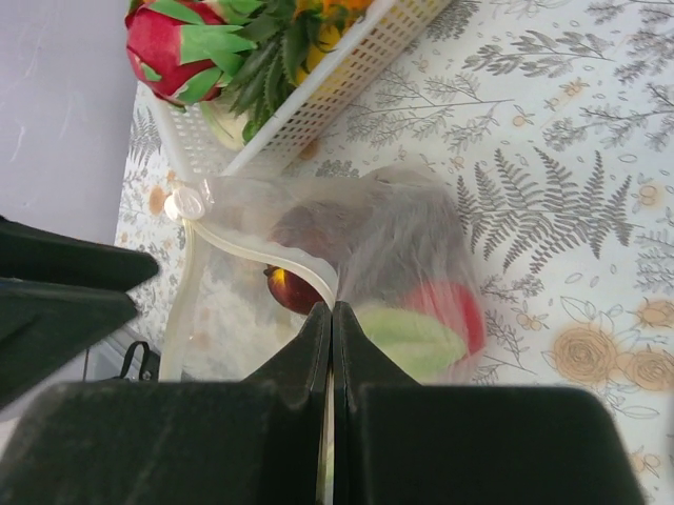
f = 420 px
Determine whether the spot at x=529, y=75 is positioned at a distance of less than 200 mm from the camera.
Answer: No.
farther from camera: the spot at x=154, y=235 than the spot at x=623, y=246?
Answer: Yes.
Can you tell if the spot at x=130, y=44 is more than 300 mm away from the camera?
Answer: Yes.
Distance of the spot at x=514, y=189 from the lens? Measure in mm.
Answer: 334
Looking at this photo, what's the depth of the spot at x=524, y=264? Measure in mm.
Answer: 329
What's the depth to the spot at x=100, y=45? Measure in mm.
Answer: 675
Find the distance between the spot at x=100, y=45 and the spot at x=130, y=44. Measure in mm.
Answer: 406
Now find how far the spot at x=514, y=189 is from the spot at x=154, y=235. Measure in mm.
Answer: 548
